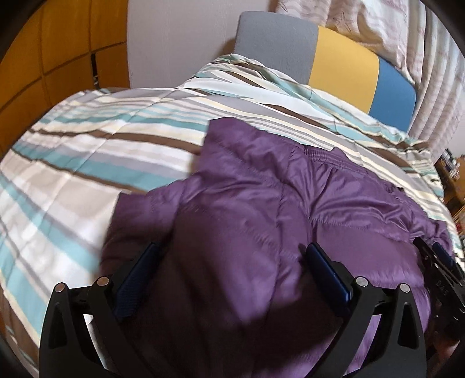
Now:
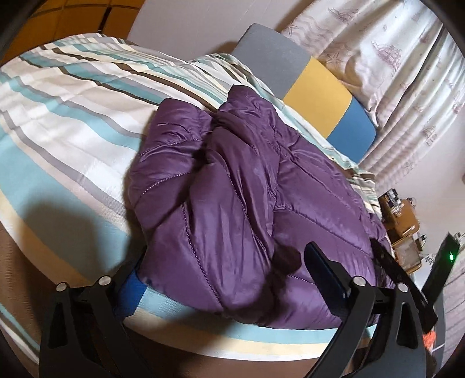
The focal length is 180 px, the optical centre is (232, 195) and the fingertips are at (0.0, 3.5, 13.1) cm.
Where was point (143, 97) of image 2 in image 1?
[111, 180]
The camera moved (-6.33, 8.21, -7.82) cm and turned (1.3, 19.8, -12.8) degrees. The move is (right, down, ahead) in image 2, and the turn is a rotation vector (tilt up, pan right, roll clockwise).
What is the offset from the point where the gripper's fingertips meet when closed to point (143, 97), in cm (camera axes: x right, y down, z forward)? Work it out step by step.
In image 1: (111, 180)
Lens distortion: large, but it mostly cancels out here
Corrected for the turn = (111, 180) rotated by (-1.3, -19.8, 12.8) degrees = (-2, 134)
Disparity in x = -2 − 143 = -145 px
Pixels from centre = -2 − 232 = -234 px
Depth = (focal length × move right − pixels from centre × move ahead) / disparity = (180 × (-6.33) − (-234) × (-7.82)) / (-145) = (-1139.4 − 1829.88) / (-145) = -2969.28 / (-145) = 20.5 cm
Right of the camera ≈ -12.7 cm
Down from the camera ≈ -13.8 cm
From the fingertips = (right, down, depth) − fingertips = (-12.7, -13.8, 20.5) − (0.0, 3.5, 13.1) = (-12.7, -17.3, 7.4) cm
Would closing now pinch that exact spot? no
